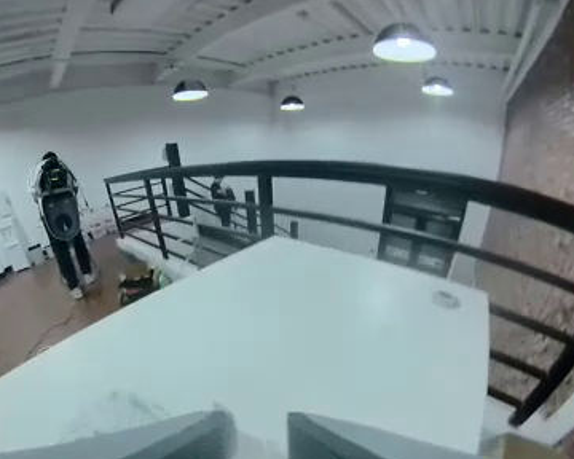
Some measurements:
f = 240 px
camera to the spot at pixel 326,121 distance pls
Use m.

Depth: 5.839 meters.

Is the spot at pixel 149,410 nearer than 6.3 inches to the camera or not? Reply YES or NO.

NO

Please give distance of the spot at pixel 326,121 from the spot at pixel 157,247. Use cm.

About 495.1 centimeters.

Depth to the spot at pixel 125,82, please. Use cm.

The spot at pixel 125,82 sits about 368.3 centimeters away.

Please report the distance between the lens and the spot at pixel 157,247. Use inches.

Roughly 98.2 inches from the viewpoint.

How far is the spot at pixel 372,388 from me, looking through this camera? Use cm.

It's about 25.5 centimeters away.

